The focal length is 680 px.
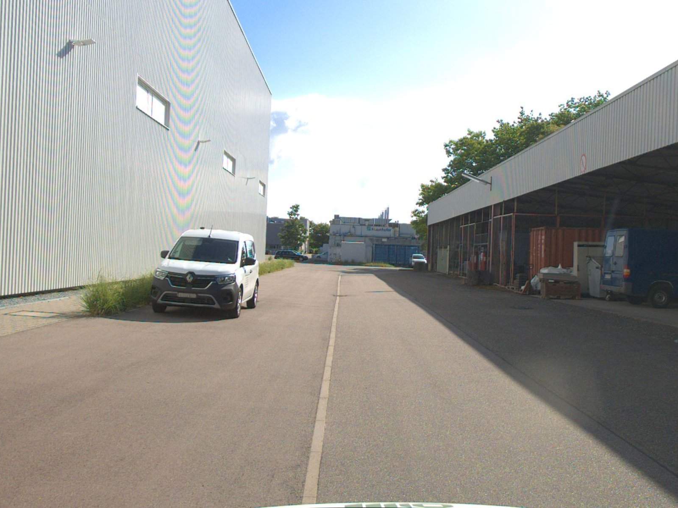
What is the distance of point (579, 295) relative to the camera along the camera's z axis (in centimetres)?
2345

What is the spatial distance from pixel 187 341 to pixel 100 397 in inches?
160

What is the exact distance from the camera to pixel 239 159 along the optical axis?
44334 millimetres

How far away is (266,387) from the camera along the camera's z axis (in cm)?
776

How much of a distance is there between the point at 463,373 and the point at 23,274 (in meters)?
10.7

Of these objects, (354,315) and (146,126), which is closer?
(354,315)

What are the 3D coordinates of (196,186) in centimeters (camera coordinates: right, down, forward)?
(-659, -298, 3190)

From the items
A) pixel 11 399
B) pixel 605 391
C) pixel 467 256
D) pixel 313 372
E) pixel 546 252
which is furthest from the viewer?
pixel 467 256

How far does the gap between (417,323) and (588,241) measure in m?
15.4

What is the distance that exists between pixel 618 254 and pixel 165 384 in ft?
59.3

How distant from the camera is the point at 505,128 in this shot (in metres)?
69.9

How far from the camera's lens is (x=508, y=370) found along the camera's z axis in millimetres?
8988

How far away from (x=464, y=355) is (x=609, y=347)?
8.82 feet

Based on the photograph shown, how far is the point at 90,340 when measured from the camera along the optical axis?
10.3 m

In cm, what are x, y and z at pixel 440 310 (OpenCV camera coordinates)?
(270, 142, 1815)

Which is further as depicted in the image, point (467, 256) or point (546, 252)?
point (467, 256)

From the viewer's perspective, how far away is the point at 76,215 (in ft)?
58.8

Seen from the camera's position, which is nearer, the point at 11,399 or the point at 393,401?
the point at 11,399

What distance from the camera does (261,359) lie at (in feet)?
31.7

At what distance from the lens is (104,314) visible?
43.4 feet

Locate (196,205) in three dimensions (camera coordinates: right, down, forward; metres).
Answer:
(-6.63, -2.16, 32.06)

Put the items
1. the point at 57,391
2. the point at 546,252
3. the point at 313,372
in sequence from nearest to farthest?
the point at 57,391 < the point at 313,372 < the point at 546,252

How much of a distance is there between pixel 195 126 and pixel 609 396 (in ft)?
87.4
